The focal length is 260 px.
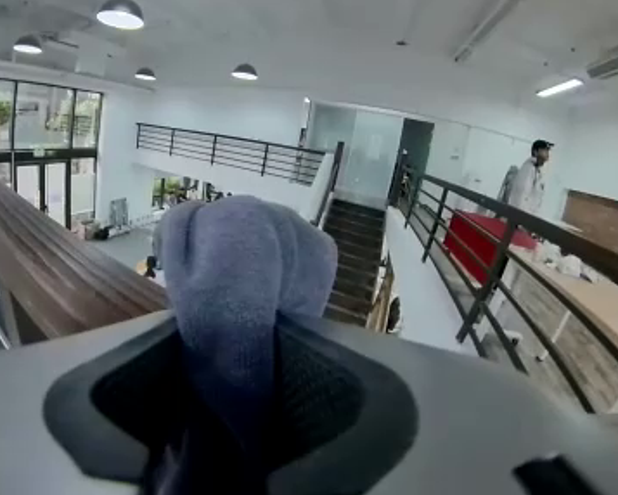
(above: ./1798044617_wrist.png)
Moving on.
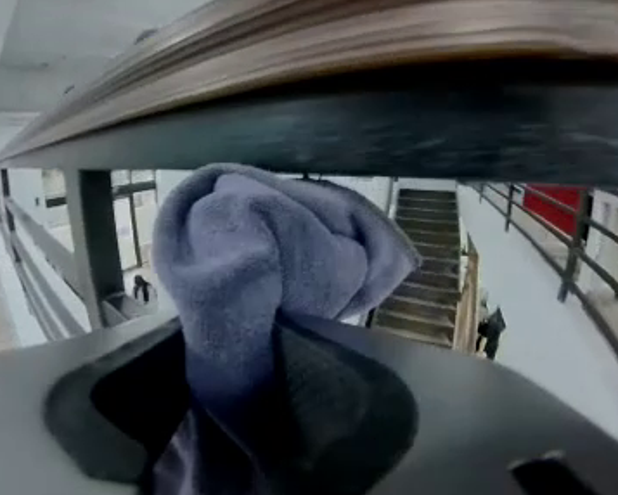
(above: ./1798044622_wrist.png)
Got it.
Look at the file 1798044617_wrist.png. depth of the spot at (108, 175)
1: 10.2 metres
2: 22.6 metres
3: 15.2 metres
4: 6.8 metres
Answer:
4
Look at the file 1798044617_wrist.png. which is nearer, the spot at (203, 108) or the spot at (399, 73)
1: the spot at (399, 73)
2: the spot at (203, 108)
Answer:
1
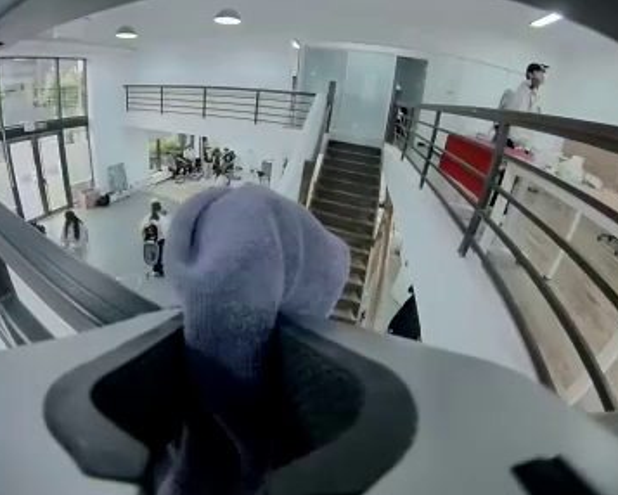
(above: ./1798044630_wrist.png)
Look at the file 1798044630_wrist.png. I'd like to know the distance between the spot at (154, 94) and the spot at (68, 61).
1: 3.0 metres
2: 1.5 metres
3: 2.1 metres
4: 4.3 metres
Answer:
1
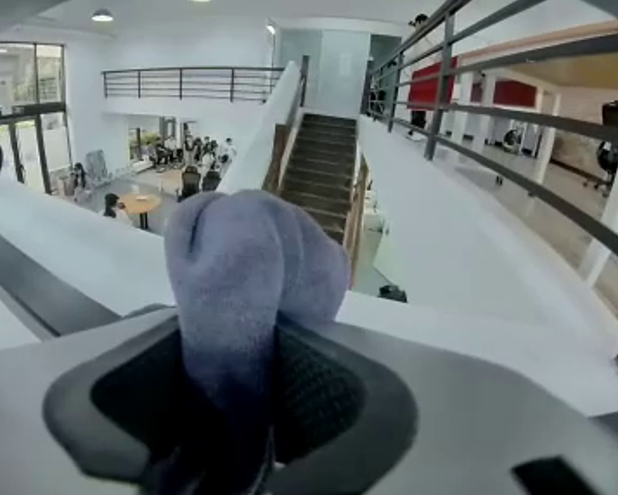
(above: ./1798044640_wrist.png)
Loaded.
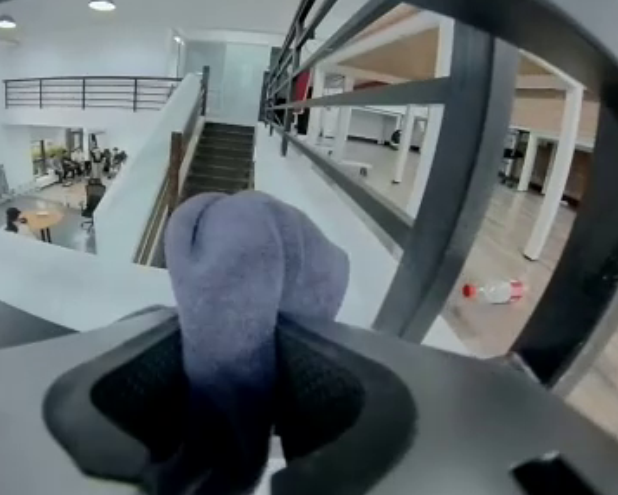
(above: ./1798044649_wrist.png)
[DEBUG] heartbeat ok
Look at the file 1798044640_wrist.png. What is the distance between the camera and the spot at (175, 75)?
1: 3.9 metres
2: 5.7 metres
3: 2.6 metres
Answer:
2
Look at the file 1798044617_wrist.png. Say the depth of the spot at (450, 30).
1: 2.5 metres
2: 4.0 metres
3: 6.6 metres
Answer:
2
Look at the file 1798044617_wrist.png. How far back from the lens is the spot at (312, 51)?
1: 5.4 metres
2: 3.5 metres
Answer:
1
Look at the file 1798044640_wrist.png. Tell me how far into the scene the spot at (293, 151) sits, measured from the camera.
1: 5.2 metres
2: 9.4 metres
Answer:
1
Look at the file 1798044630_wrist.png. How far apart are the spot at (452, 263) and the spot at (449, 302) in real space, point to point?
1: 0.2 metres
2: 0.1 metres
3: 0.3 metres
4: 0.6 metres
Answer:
3
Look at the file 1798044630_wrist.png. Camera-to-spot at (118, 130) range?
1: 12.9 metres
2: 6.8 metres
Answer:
2
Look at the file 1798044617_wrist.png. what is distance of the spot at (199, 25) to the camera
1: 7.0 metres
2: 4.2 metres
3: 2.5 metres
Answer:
2
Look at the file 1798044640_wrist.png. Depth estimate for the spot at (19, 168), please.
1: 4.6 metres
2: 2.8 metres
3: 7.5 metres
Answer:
1
